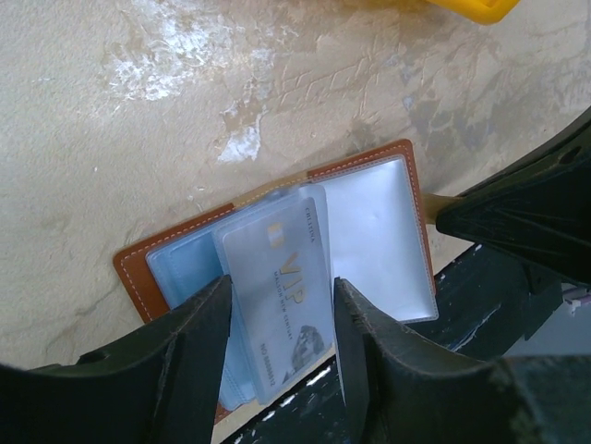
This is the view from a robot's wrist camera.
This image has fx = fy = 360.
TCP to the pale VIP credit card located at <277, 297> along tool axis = 0.6 centimeters
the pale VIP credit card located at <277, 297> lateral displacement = 0.3 centimeters to the left
